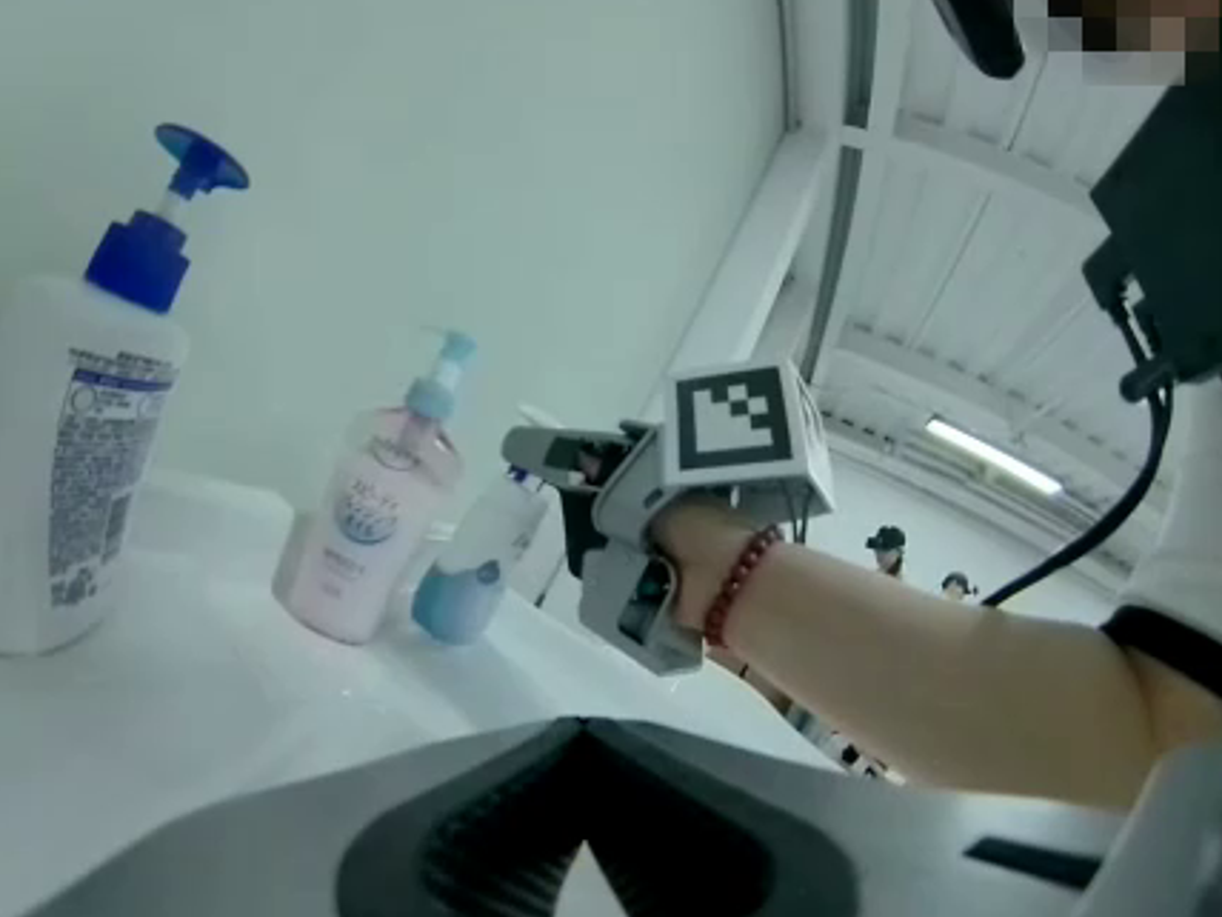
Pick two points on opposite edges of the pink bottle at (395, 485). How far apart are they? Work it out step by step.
True size ≈ 6.7 cm
Endpoints: (340, 454), (441, 512)
Size in the image = √((441 - 340)² + (512 - 454)²) = 116 px
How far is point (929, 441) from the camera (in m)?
3.12
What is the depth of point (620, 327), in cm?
92.2
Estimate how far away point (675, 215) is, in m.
0.88
